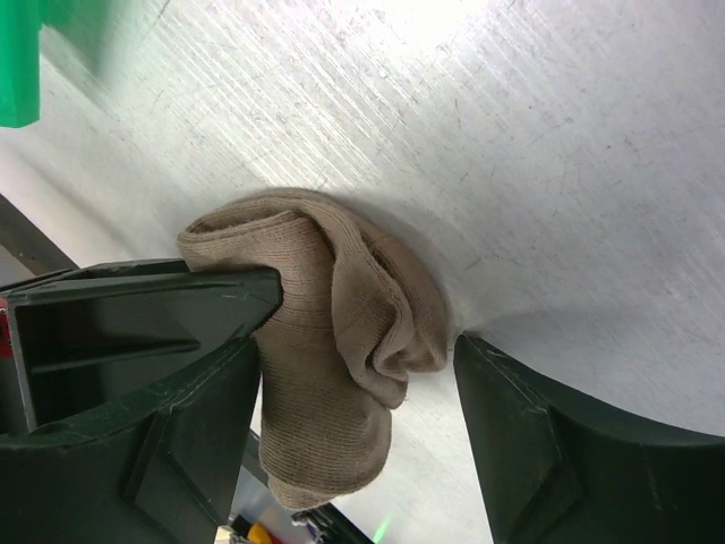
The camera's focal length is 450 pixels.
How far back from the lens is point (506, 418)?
About 10.0 cm from the camera.

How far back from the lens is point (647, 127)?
About 8.0 cm from the camera.

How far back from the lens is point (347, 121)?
About 11.8 cm from the camera.

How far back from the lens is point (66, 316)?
About 14.4 cm from the camera.

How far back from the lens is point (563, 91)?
About 8.4 cm from the camera.

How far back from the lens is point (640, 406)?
About 12.4 cm from the camera.

